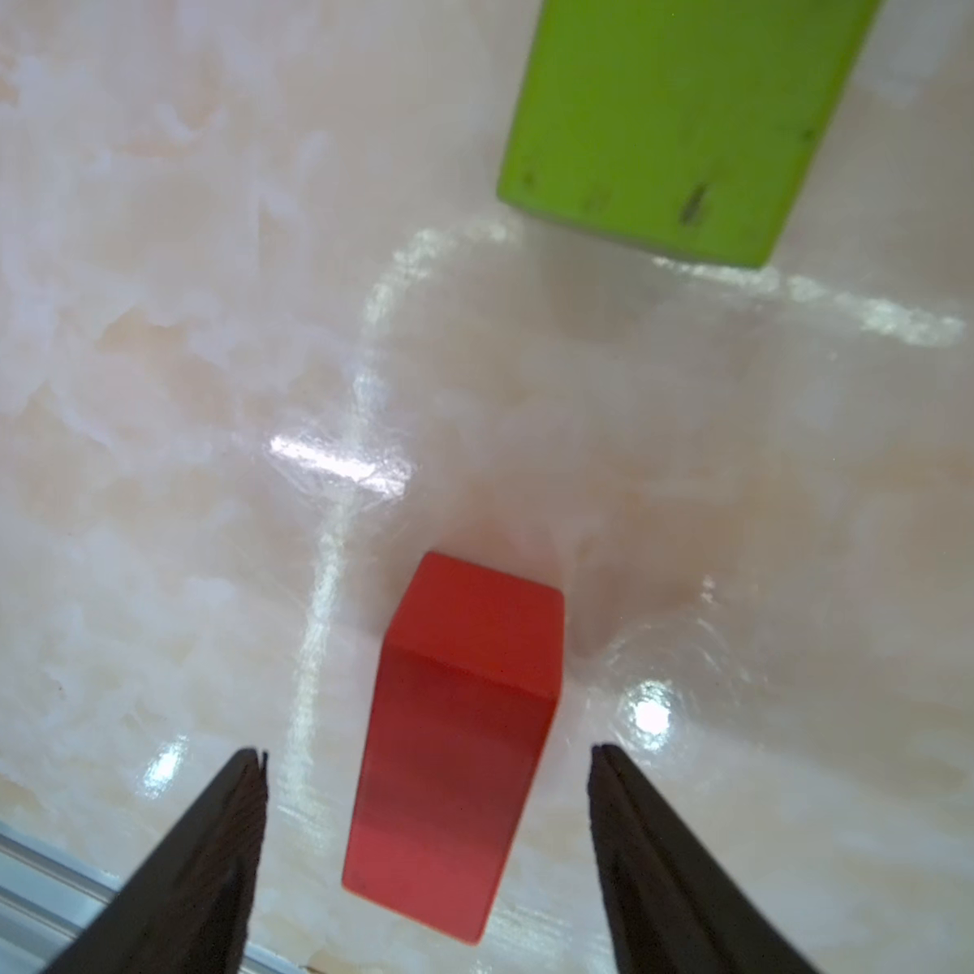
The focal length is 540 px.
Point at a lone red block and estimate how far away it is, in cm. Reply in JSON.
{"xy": [459, 742], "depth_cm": 9.2}
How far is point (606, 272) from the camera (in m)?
0.091
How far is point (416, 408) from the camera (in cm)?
10.6
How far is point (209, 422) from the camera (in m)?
0.118
